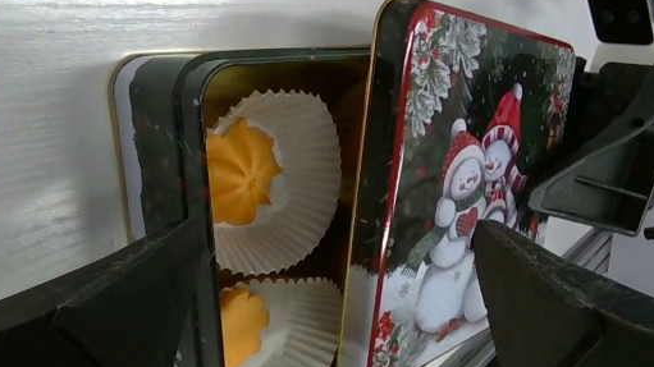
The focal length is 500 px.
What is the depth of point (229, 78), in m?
0.16
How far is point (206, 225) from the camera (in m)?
0.15
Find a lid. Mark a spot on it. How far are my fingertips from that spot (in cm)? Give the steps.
Where the fingertips would meet: at (335, 228), depth ≈ 14.9 cm
Lid: at (470, 90), depth ≈ 21.2 cm
Ahead = object depth - fingertip depth = 21.2 - 14.9 = 6.3 cm
Right of the fingertips ≈ 5.4 cm
Down from the fingertips ≈ -5.2 cm
Total distance = √(ahead² + right² + down²) = √(6.3² + 5.4² + (-5.2)²) = 9.8 cm
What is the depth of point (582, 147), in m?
0.27
